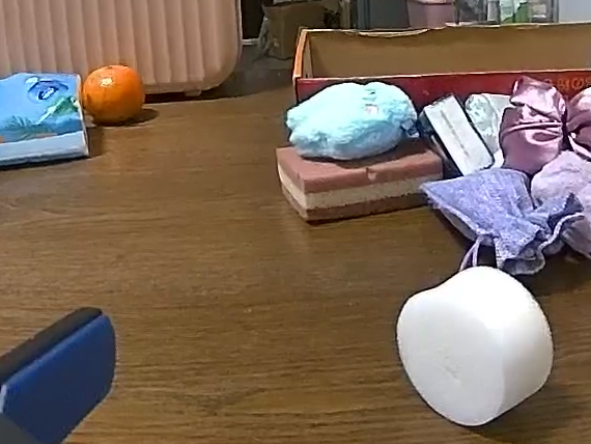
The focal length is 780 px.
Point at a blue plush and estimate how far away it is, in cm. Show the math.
Location: (354, 118)
Opposite edges: (286, 127), (416, 115)
Apparent size = sqrt((416 - 286)^2 + (127 - 115)^2) = 131 px
Actual size ≈ 8.9 cm
Depth = focal length * actual size / apparent size = 780 * 8.9 / 131 = 53.0 cm
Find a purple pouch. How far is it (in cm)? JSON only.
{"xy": [499, 217], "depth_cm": 41.7}
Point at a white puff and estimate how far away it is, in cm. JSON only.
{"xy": [475, 347], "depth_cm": 28.7}
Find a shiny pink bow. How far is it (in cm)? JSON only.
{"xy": [582, 132], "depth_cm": 44.4}
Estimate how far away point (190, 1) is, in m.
0.79
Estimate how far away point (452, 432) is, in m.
0.30
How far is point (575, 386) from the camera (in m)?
0.32
